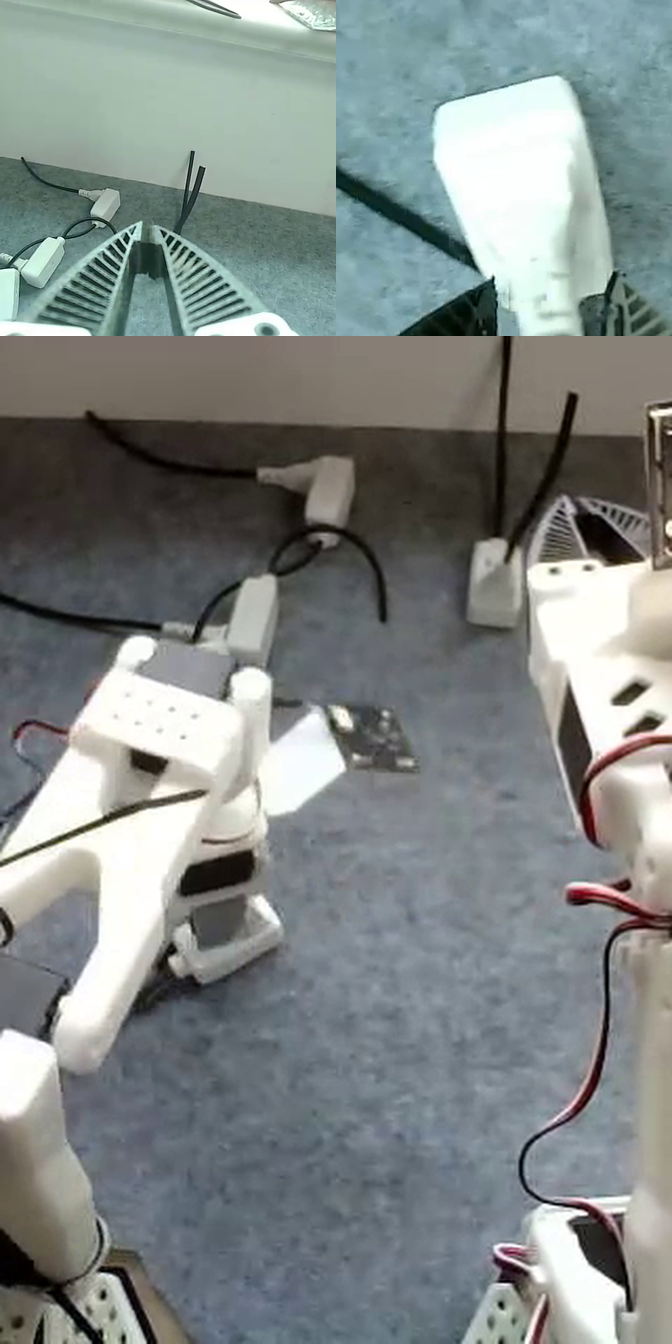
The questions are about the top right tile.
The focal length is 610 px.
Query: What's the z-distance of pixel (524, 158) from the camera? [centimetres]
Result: ~11.6 cm
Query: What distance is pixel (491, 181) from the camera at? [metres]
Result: ~0.118 m
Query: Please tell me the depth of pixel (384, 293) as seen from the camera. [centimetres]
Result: ~15.5 cm
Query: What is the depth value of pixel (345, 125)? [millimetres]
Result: ~133 mm
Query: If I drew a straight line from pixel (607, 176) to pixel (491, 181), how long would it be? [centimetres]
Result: ~3.8 cm
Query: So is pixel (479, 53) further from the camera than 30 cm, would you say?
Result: no
